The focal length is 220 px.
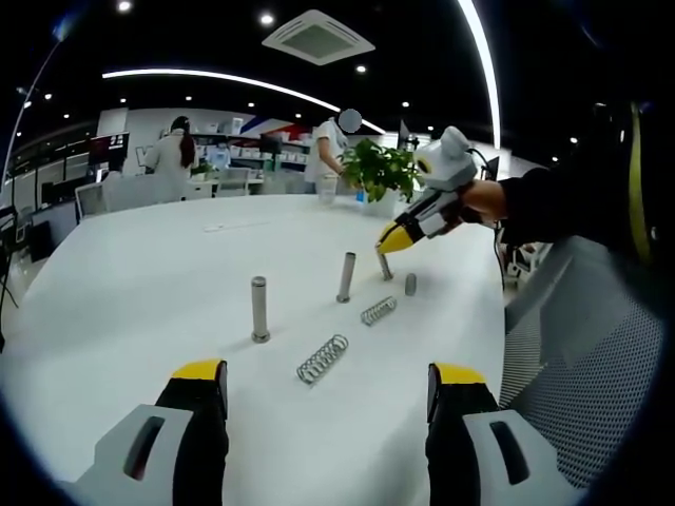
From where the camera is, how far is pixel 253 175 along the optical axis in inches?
114.96

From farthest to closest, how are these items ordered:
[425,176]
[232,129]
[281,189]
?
[232,129] > [281,189] > [425,176]

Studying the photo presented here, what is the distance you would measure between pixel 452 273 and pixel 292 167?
5852 mm

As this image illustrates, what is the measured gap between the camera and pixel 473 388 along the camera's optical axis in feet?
0.24

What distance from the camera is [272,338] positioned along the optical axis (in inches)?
7.32

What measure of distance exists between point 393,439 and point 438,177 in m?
0.29

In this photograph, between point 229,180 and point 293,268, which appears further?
point 229,180

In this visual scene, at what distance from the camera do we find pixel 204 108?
12.005 feet

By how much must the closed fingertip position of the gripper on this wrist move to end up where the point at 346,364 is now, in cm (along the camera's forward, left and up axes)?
(5.4, -0.7, -2.6)

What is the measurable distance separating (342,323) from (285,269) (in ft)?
0.46

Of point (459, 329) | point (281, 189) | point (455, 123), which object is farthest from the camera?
point (455, 123)

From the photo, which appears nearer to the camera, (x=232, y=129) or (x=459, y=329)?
(x=459, y=329)

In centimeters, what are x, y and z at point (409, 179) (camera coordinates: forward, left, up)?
(82.9, -30.9, 33.3)

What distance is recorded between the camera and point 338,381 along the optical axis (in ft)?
0.50

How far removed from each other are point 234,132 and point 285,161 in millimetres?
1576

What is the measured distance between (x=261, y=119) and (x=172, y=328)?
6.28 meters

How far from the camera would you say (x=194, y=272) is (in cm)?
27.3

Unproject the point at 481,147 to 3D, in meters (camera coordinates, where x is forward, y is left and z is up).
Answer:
(3.748, -3.350, 2.599)

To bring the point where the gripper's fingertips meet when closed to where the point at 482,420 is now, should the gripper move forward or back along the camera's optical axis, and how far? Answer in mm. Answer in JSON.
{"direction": "back", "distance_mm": 65}

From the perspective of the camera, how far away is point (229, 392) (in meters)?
0.12

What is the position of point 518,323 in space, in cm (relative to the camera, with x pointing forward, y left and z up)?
(23.4, -27.0, -9.0)

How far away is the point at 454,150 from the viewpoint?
22.6cm

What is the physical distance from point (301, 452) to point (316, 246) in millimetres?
383

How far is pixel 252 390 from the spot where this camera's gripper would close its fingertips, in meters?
0.07

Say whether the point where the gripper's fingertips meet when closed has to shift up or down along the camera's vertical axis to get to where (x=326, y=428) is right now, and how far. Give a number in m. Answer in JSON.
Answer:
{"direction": "down", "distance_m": 0.047}

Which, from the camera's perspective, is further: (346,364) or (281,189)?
(281,189)

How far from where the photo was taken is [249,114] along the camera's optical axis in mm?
4564
